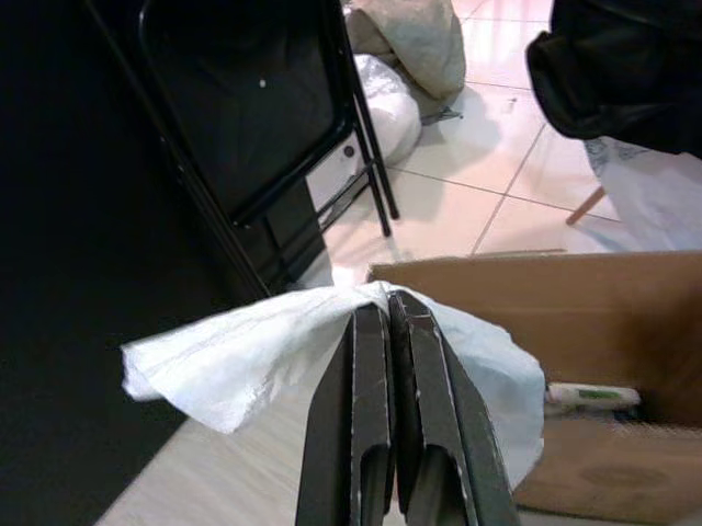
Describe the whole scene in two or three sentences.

A black two-fingered gripper is in the foreground, with a thin white sheet held at its tips. To the right is a brown cardboard box with a small white and green item inside. Behind them are a black folding chair or similar frame, some bags and a shiny tiled floor.

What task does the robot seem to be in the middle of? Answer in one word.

Cleanup

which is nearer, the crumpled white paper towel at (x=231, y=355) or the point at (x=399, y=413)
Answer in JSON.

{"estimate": "point at (x=399, y=413)"}

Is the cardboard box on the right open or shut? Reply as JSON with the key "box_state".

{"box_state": "open"}

